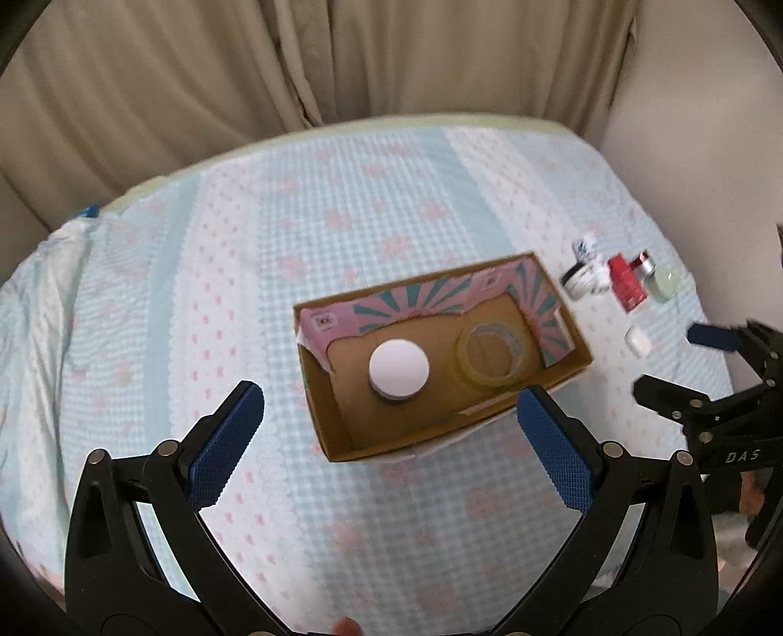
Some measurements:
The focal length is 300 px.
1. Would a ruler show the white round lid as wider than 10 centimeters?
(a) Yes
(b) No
b
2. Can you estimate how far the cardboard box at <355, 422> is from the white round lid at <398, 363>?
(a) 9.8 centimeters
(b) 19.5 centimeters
a
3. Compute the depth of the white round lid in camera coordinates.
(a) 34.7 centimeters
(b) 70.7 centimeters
a
